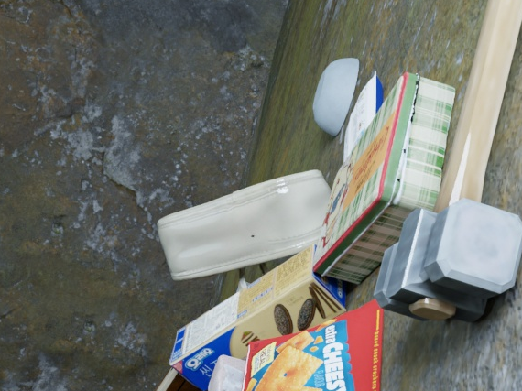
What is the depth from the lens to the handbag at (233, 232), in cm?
100.9
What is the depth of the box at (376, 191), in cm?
72.6
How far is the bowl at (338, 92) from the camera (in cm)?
114.6
